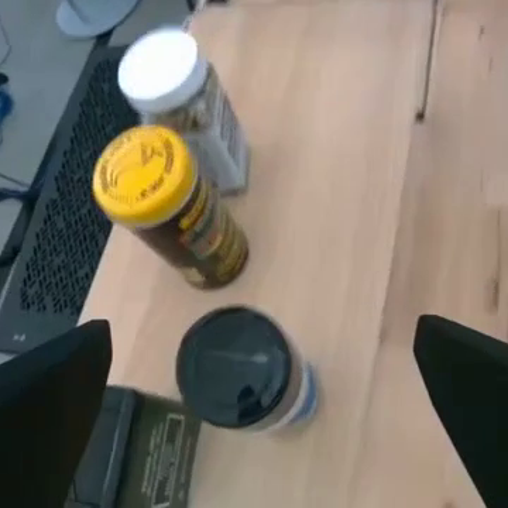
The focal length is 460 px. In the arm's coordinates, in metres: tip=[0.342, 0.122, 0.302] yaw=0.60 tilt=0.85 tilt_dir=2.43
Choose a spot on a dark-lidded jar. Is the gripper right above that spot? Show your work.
Dark-lidded jar: at (233, 369)
Where the gripper would land: (334, 421)
Gap right in the picture ≈ -0.025 m
Gap up in the picture ≈ 0.006 m
Picture right, in the arm's axes = (cos(yaw), sin(yaw)) = (cos(0.60), sin(0.60)) = (0.825, 0.565)
Picture up, in the arm's axes = (-sin(yaw), cos(yaw)) = (-0.565, 0.825)
Move = gap right × picture right + gap up × picture up = -0.025 × (0.825, 0.565) + 0.006 × (-0.565, 0.825) = (-0.024, -0.009) m
Goal = tip + move = (0.342, 0.122) + (-0.024, -0.009) = (0.318, 0.113) m
Distance to move = √((-0.024)² + (-0.009)²) = 0.026 m
Lined up (within 0.02 m)? 0.026 ≥ 0.02, so no
